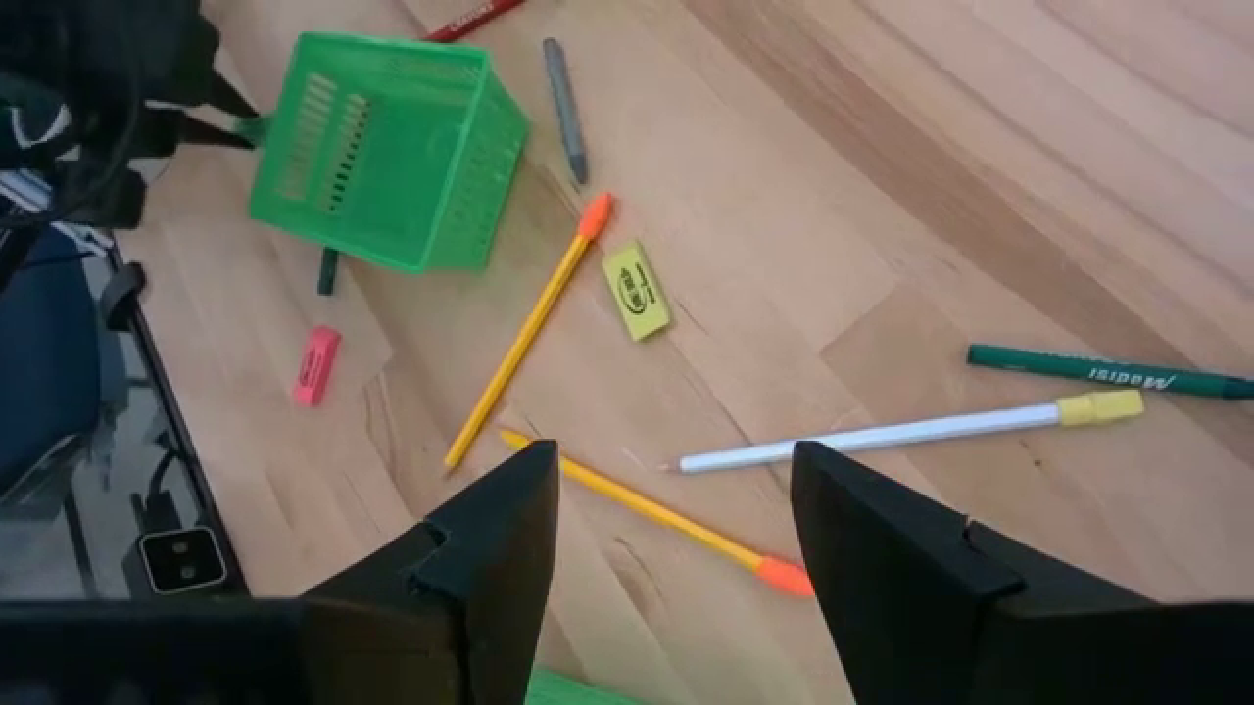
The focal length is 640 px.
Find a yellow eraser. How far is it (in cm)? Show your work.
Position in the image: (629, 273)
Edge pixels: (619, 251), (654, 332)
Apparent size = sqrt((654 - 619)^2 + (332 - 251)^2) = 88 px
Real size: about 4.5 cm
Distance = focal length * real size / apparent size = 640 * 4.5 / 88 = 32.7 cm
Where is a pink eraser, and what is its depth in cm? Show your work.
Position in the image: (324, 335)
Edge pixels: (307, 404), (327, 326)
Apparent size = sqrt((327 - 307)^2 + (404 - 326)^2) = 81 px
Real size: about 5.1 cm
Distance = focal length * real size / apparent size = 640 * 5.1 / 81 = 40.3 cm
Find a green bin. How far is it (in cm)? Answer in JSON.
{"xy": [398, 124], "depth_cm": 39.9}
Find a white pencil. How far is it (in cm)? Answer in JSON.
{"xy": [1100, 408], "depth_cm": 22.2}
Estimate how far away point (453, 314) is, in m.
0.366
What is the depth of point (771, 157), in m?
0.291
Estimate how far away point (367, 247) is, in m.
0.336
